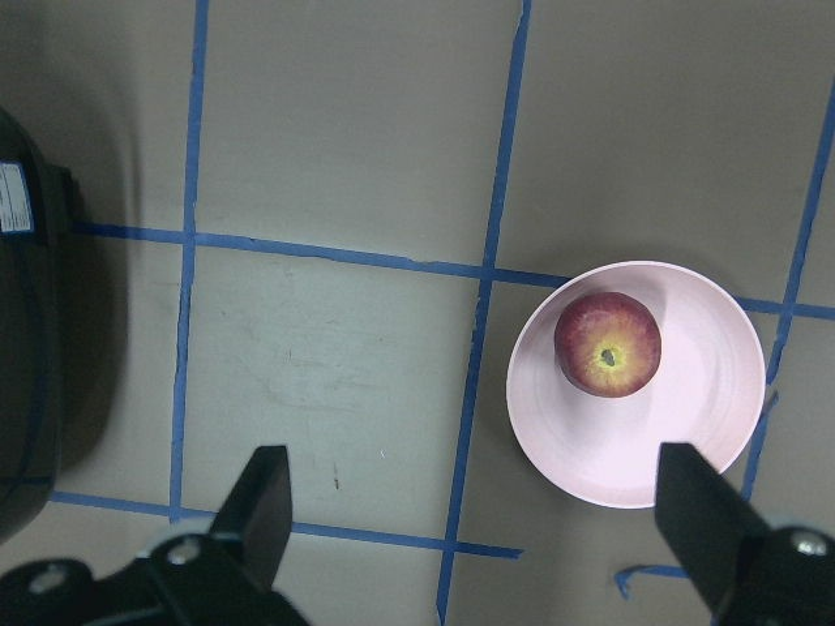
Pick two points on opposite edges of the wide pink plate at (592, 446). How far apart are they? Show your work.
Real size ≈ 19.6 cm
Opposite edges: (517, 437), (751, 326)
Apparent size = √((751 − 517)² + (437 − 326)²) = 259 px
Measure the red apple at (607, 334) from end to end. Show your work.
Real size ≈ 7.4 cm
Opposite edges: (607, 292), (607, 397)
Apparent size = 397 − 292 = 105 px
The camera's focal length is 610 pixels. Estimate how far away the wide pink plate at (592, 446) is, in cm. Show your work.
Depth = focal length × real size ÷ apparent size = 610 × 19.6 ÷ 259 = 46.2 cm
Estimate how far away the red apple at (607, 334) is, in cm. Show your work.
Depth = focal length × real size ÷ apparent size = 610 × 7.4 ÷ 105 = 43.0 cm
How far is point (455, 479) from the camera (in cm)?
51.6
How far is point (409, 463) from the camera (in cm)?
51.5
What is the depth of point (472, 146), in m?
0.470
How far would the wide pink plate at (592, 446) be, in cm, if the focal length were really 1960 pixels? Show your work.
Depth = focal length × real size ÷ apparent size = 1960 × 19.6 ÷ 259 = 148.3 cm
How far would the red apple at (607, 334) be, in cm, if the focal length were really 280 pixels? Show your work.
Depth = focal length × real size ÷ apparent size = 280 × 7.4 ÷ 105 = 19.7 cm
